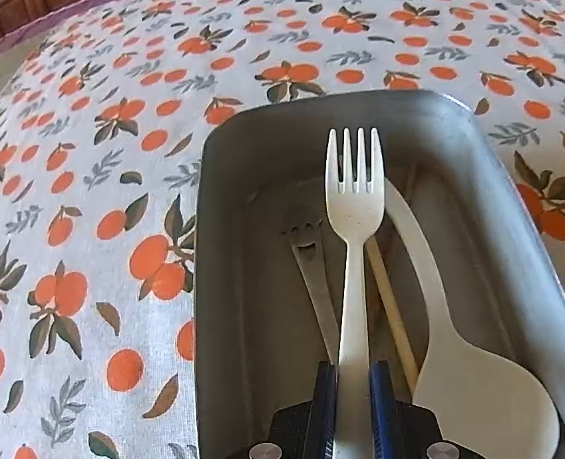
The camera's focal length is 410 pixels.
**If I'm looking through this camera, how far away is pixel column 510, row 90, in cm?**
26.4 centimetres.

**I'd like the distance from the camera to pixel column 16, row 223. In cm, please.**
26.1 centimetres.

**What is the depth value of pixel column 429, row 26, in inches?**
13.2 inches.

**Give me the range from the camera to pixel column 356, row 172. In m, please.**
0.181 metres.

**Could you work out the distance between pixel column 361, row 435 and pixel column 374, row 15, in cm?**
37.7 centimetres.

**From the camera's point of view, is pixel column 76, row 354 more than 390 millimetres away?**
No.

